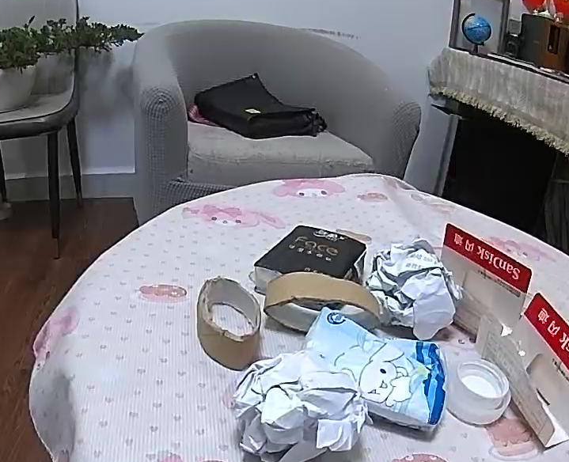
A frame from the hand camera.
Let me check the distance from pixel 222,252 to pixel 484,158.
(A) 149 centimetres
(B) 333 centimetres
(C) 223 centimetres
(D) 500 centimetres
A
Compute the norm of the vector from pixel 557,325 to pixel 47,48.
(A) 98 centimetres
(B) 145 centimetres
B
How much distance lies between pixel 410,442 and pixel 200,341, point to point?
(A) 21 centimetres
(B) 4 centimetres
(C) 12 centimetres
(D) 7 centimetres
C
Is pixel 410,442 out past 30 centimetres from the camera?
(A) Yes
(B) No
B
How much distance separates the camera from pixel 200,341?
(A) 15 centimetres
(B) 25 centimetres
B
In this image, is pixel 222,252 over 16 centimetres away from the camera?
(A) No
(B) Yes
B
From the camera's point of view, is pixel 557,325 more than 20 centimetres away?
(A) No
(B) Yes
B
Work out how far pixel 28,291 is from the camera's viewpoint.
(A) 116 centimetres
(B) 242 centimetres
A
